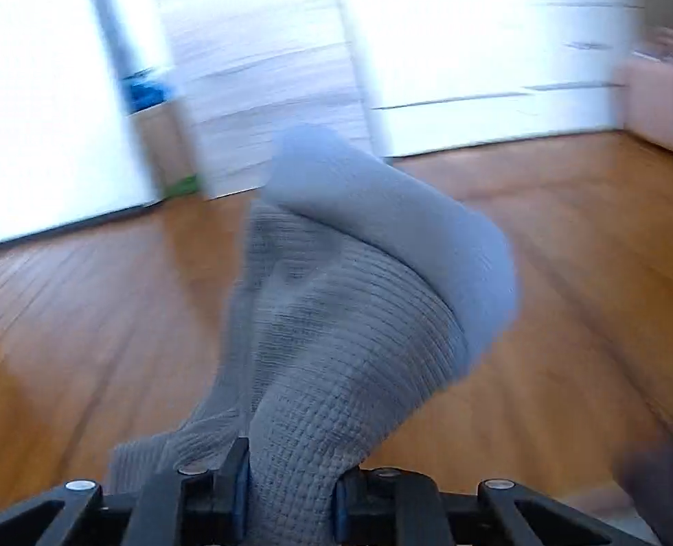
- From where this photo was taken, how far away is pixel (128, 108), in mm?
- About 1247 millimeters.
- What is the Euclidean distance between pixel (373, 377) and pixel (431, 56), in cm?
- About 123.7 centimeters.
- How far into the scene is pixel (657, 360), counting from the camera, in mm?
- About 456 millimeters.
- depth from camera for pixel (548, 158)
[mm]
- About 1078 millimeters.
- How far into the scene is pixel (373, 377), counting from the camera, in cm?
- About 10.1 centimeters.
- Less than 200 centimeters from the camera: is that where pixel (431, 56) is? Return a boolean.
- True
